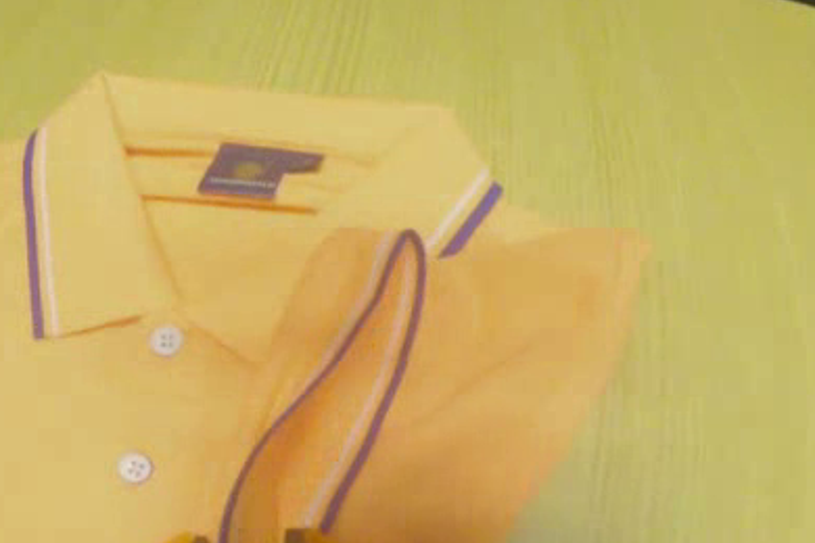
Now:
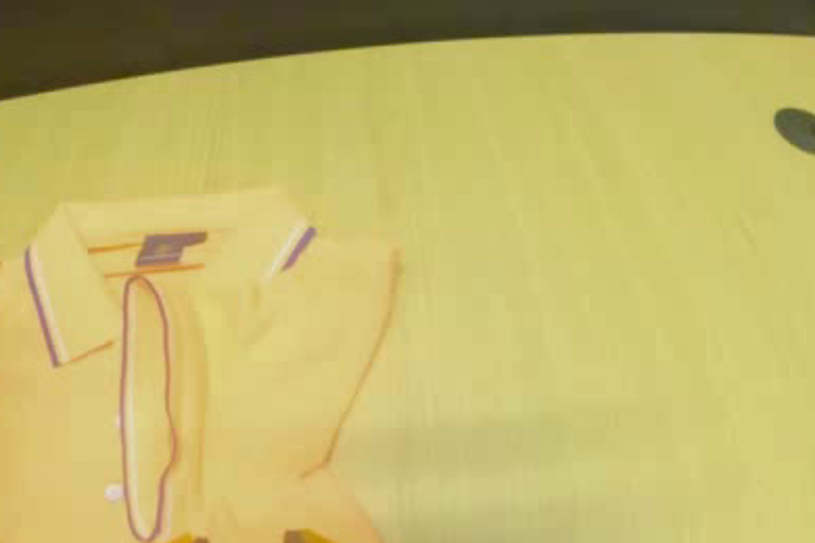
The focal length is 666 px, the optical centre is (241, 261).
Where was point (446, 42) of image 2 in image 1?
out of view
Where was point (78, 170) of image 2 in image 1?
[136, 34]
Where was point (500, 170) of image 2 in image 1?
[748, 154]
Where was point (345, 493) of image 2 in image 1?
out of view
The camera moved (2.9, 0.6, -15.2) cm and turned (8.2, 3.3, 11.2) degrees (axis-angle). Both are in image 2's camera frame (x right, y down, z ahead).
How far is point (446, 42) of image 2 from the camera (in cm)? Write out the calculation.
Match in image 1: out of view, so can't triangulate
Depth by eye ≈ 50.7 cm
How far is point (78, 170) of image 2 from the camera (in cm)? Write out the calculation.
Match in image 1: (136, 34)
Lens distortion: too large to triangulate
Depth by eye ≈ 48.1 cm
